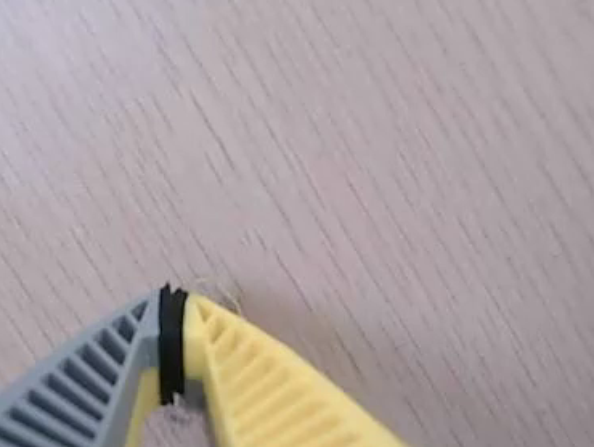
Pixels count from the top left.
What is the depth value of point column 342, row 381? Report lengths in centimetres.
about 13.9 cm
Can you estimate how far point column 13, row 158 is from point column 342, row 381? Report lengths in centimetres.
about 7.5 cm
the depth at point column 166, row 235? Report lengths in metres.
about 0.135 m
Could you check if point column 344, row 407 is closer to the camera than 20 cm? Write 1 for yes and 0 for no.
1
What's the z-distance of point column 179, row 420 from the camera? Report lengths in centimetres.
about 14.0 cm
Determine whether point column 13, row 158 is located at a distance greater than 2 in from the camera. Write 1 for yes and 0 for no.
1
